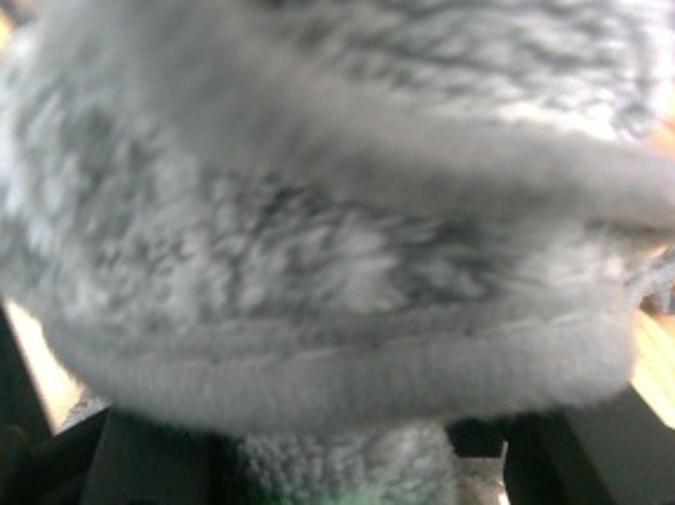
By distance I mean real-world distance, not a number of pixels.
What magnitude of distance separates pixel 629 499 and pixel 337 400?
0.032 metres

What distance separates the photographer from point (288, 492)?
62mm

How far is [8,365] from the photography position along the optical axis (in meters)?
0.210

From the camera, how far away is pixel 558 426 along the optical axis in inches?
2.62

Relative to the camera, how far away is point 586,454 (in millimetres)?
62

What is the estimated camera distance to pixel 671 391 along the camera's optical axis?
0.160 m

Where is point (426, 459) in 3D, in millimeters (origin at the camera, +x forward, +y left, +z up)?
(66, -11, -26)

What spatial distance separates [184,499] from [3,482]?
2.2 cm

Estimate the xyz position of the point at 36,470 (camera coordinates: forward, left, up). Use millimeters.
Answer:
(63, 39, -29)

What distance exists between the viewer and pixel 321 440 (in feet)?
0.208

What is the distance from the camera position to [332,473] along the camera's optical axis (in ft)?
0.208

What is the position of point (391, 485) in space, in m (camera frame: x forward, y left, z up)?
(0.064, -0.007, -0.029)

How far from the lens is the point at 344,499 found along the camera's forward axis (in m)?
0.063

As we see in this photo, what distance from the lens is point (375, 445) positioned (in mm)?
64
